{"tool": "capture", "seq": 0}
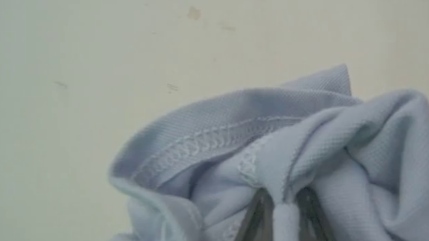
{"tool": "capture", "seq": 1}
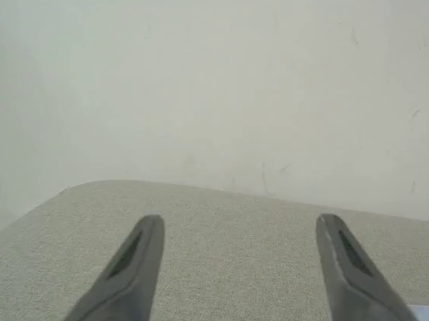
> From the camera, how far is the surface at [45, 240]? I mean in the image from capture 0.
43.6 cm
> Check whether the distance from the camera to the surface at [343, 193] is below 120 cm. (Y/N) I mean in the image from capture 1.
Y
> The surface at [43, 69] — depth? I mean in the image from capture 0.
43.9 cm
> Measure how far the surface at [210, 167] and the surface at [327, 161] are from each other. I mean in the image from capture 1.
22.1 cm
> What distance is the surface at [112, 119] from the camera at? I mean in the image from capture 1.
75.8 cm
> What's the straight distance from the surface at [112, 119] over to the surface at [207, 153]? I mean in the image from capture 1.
19.6 cm
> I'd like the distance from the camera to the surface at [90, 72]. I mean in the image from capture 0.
44.8 cm
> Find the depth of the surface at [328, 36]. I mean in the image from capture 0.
51.0 cm
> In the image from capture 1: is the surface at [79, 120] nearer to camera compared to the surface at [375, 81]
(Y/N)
N
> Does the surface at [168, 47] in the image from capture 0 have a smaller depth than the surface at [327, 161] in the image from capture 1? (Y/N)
Y
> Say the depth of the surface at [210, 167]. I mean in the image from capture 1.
73.2 cm
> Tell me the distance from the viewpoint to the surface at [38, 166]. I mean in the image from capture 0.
43.6 cm
